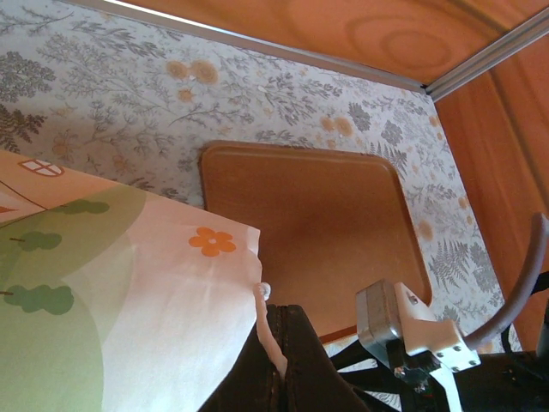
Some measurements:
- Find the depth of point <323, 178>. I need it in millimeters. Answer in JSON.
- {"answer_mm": 523}
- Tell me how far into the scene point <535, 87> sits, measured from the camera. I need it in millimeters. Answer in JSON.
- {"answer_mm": 693}
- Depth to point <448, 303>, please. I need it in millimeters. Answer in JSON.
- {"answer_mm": 597}
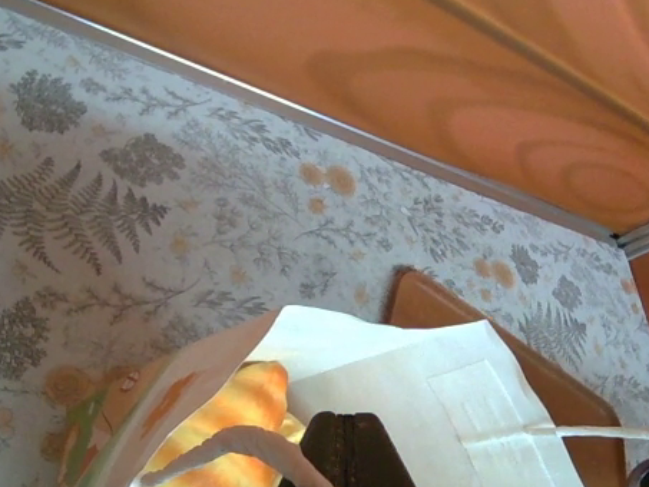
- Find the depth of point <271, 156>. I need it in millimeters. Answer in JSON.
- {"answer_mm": 586}
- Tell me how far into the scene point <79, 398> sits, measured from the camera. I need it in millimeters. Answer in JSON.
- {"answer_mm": 389}
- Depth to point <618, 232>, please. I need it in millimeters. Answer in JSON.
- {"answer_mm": 1003}
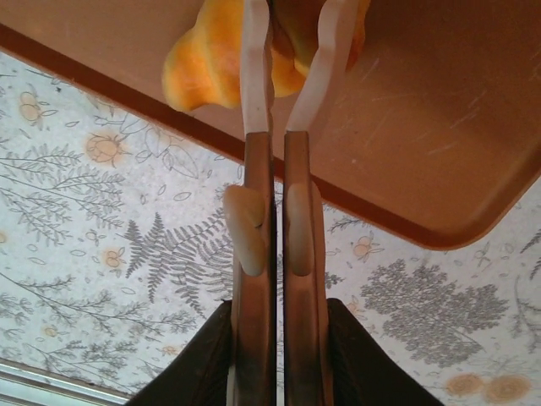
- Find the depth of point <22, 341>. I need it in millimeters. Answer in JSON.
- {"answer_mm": 269}
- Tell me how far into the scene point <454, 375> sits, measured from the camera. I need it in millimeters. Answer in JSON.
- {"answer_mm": 288}
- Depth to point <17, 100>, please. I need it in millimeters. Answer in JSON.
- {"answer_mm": 188}
